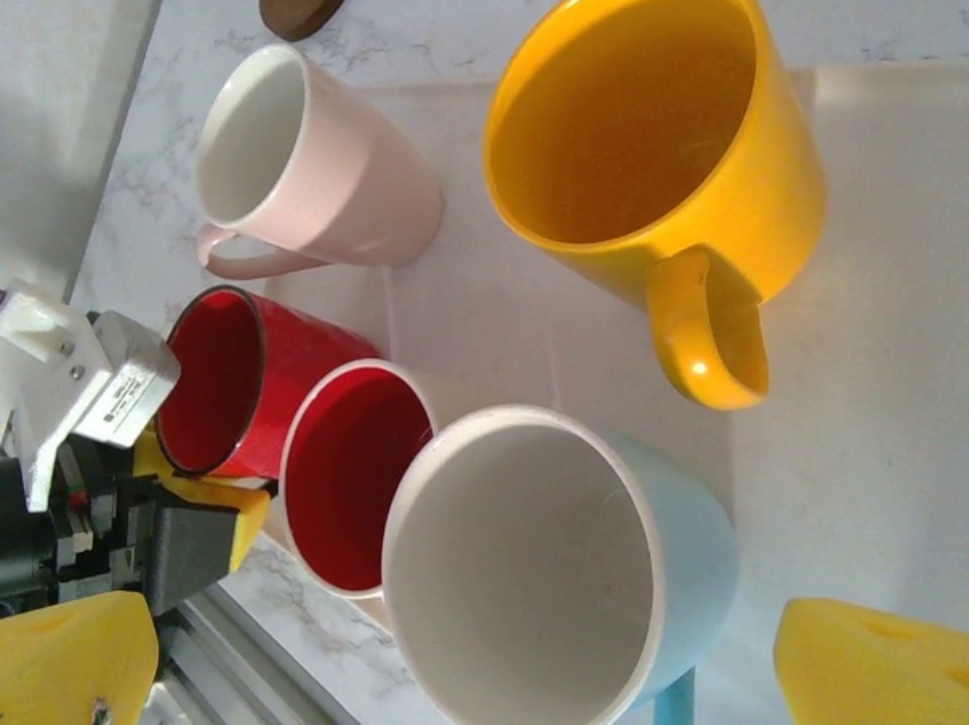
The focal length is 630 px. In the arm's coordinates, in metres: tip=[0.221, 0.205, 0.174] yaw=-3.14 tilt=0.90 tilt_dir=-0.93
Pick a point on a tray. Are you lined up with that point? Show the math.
Tray: at (840, 479)
Spot straight below the gripper: (742, 580)
Offset right in the image: about 0.034 m
Offset up in the image: about 0.033 m
Image right, in the arm's axes = (cos(yaw), sin(yaw)) = (cos(-3.14), sin(-3.14)) = (-1.000, -0.002)
Image up, in the arm's axes = (-sin(yaw), cos(yaw)) = (0.002, -1.000)
Move = offset right * image right + offset up * image up = 0.034 * (-1.000, -0.002) + 0.033 * (0.002, -1.000) = (-0.034, -0.033) m
Target = tip + move = (0.221, 0.205) + (-0.034, -0.033) = (0.187, 0.172) m
Distance to move = sqrt((-0.034)^2 + (-0.033)^2) = 0.047 m
Lined up (within 0.02 m)? 0.047 >= 0.02, so no
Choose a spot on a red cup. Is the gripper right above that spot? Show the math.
Red cup: at (217, 418)
Spot straight below the gripper: (742, 580)
Offset right in the image: about -0.218 m
Offset up in the image: about 0.071 m
Image right, in the arm's axes = (cos(yaw), sin(yaw)) = (cos(-3.14), sin(-3.14)) = (-1.000, -0.002)
Image up, in the arm's axes = (-sin(yaw), cos(yaw)) = (0.002, -1.000)
Move = offset right * image right + offset up * image up = -0.218 * (-1.000, -0.002) + 0.071 * (0.002, -1.000) = (0.218, -0.071) m
Target = tip + move = (0.221, 0.205) + (0.218, -0.071) = (0.439, 0.134) m
Distance to move = sqrt(0.218^2 + (-0.071)^2) = 0.229 m
Lined up (within 0.02 m)? 0.229 >= 0.02, so no
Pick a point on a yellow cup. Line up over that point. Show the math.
Yellow cup: at (651, 154)
Spot straight below the gripper: (742, 580)
Offset right in the image: about -0.012 m
Offset up in the image: about 0.159 m
Image right, in the arm's axes = (cos(yaw), sin(yaw)) = (cos(-3.14), sin(-3.14)) = (-1.000, -0.002)
Image up, in the arm's axes = (-sin(yaw), cos(yaw)) = (0.002, -1.000)
Move = offset right * image right + offset up * image up = -0.012 * (-1.000, -0.002) + 0.159 * (0.002, -1.000) = (0.012, -0.159) m
Target = tip + move = (0.221, 0.205) + (0.012, -0.159) = (0.233, 0.046) m
Distance to move = sqrt(0.012^2 + (-0.159)^2) = 0.159 m
Lined up before the move (within 0.02 m)? 0.159 >= 0.02, so no
